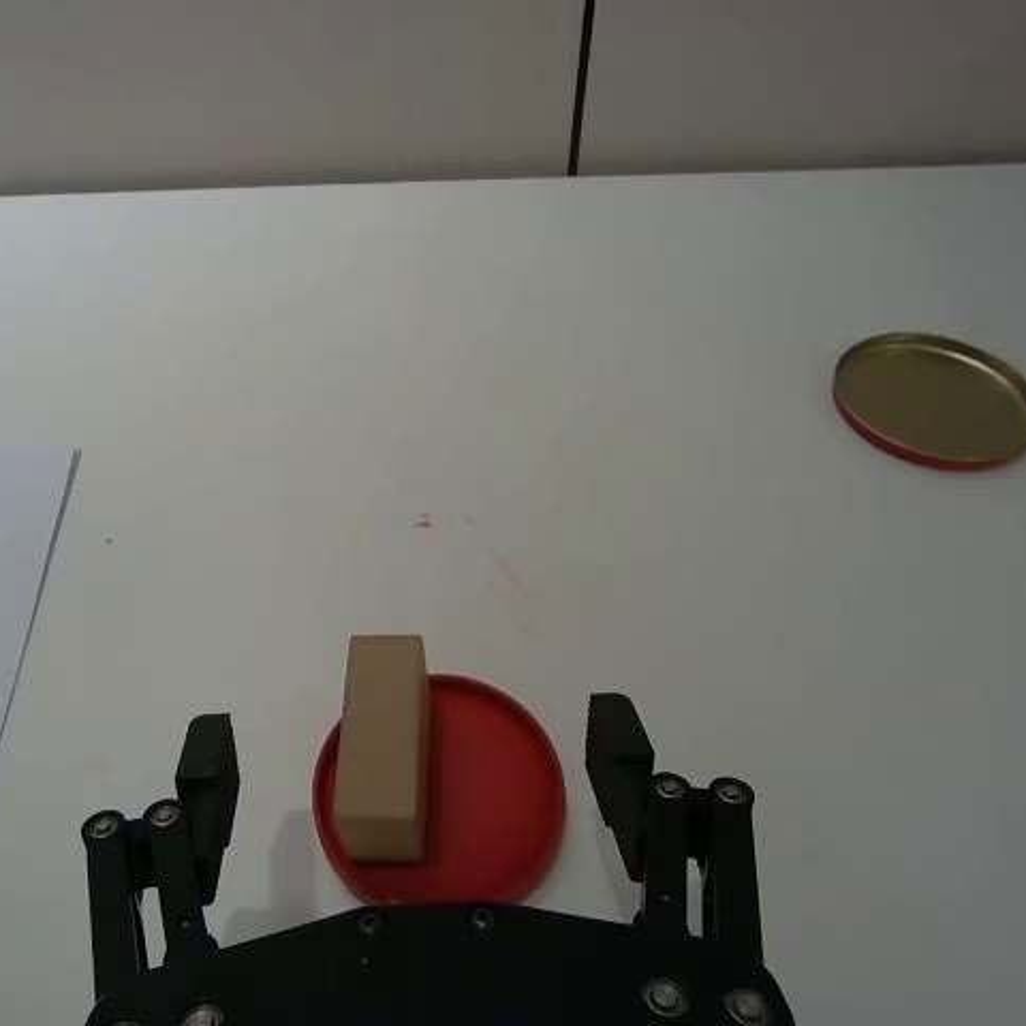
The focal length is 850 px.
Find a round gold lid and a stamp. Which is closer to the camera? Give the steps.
Round gold lid: pixel (937, 398), depth ≈ 28.3 cm
Stamp: pixel (383, 744), depth ≈ 18.7 cm
Compare the depths: 18.7 < 28.3
Answer: stamp
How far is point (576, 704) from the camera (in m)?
0.233
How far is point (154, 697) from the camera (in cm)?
24.5
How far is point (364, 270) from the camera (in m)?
0.349
